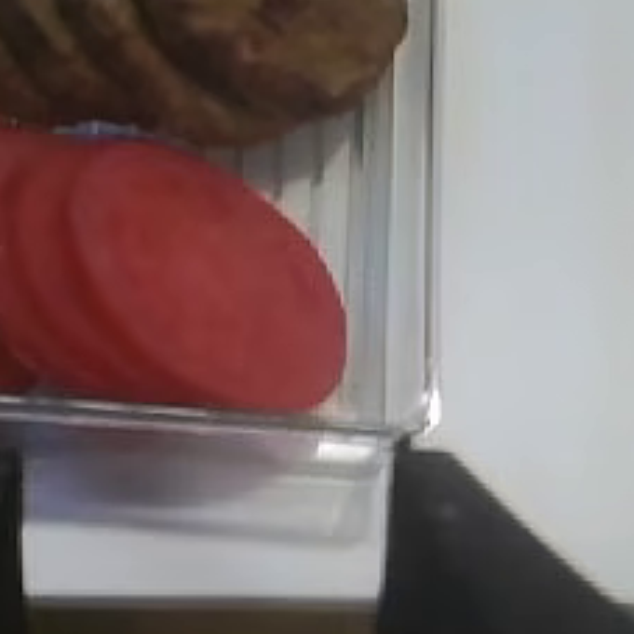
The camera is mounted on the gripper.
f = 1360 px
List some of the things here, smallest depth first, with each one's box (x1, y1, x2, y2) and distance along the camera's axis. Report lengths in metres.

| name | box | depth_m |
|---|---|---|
| red tomato slice | [11, 137, 182, 402] | 0.308 |
| red tomato slice | [67, 142, 346, 411] | 0.334 |

